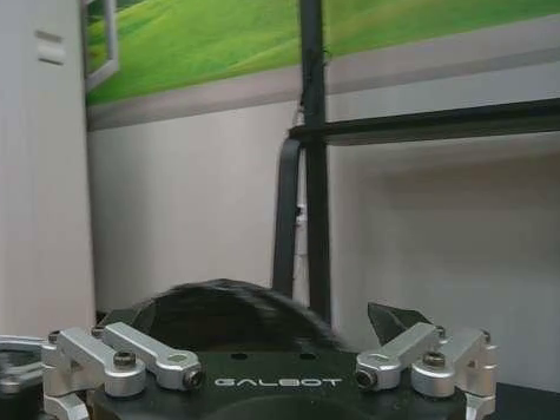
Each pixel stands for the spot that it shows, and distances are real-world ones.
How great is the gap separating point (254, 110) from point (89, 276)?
2.022ft

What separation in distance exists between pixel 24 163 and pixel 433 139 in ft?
2.905

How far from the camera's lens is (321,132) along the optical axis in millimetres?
780

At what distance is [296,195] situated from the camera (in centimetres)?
85.7

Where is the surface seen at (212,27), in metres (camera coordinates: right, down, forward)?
(-0.184, -0.497, 1.243)

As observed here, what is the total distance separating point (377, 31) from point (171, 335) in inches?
35.20

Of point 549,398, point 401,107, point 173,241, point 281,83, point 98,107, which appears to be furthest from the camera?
point 98,107

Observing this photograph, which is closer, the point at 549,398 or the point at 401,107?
the point at 549,398

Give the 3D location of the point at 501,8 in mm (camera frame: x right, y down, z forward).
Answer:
(421, -384, 911)

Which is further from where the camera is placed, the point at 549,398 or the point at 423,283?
the point at 423,283

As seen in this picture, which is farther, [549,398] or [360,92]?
[360,92]

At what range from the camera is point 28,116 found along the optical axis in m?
1.021

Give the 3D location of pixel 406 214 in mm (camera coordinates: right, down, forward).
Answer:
(272, 9, 1031)

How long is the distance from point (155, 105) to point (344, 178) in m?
0.644

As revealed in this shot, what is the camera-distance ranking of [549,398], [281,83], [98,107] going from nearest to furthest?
[549,398], [281,83], [98,107]

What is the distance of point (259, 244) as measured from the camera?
4.013ft

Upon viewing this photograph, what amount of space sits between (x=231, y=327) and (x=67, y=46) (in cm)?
105.4

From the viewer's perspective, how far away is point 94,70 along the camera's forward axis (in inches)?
58.67

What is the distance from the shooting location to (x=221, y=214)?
4.195ft

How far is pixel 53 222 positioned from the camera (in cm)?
108.6

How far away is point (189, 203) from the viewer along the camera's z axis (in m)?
1.333

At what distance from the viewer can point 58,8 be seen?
1086 mm

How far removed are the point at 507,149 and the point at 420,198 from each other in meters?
0.189
